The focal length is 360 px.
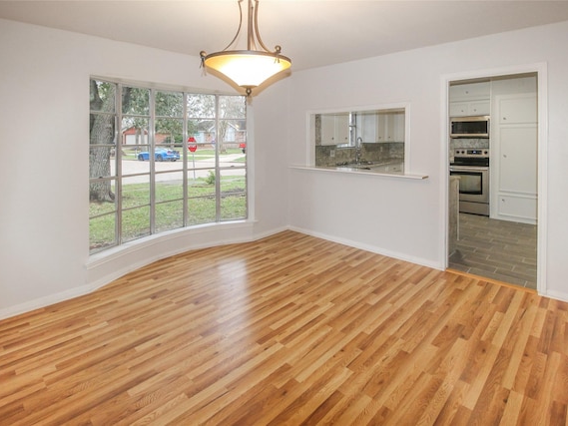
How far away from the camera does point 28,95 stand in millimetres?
3281

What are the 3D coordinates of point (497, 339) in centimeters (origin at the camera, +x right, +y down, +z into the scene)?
(164, 97, 274)

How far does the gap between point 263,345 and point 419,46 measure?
360cm

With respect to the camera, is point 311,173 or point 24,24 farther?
point 311,173

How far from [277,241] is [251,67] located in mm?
3419

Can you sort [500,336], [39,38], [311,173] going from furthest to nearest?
1. [311,173]
2. [39,38]
3. [500,336]

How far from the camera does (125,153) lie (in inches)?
171

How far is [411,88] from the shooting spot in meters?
4.30

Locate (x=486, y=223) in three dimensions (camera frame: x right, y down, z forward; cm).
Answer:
(360, 19, 633)

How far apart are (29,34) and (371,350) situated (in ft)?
12.8

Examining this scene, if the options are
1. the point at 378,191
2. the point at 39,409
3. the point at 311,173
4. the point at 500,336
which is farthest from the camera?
the point at 311,173

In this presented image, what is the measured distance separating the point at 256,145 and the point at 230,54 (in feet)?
10.6

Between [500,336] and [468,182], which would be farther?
[468,182]

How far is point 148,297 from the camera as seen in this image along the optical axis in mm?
3629

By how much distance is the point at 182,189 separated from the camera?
5051mm

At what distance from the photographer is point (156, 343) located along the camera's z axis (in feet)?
9.20

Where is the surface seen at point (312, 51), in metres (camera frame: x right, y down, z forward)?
(0.35, -1.92, 4.29)

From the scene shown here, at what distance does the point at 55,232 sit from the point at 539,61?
488cm

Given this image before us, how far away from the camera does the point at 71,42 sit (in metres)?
3.52

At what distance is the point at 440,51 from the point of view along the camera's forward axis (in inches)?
157

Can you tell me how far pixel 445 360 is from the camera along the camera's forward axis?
8.19ft

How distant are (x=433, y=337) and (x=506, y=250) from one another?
9.25 feet

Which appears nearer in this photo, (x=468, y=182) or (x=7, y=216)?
(x=7, y=216)
